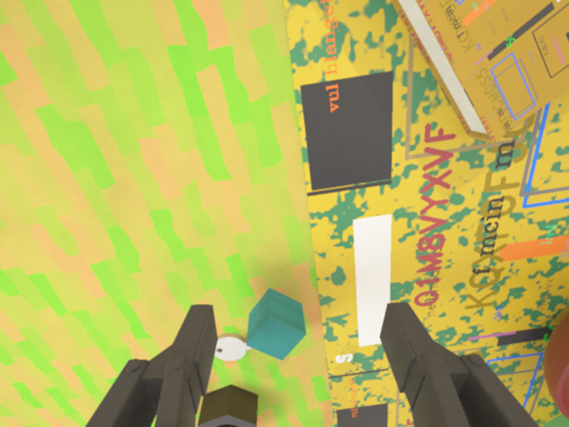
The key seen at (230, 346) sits 7.0 in from the camera.
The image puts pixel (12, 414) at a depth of 7.9 in.
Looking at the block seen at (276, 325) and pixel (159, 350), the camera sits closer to the block seen at (276, 325).
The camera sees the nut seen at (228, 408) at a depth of 7.2 in.
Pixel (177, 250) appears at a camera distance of 6.0 in.
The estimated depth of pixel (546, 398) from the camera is 8.7 in.
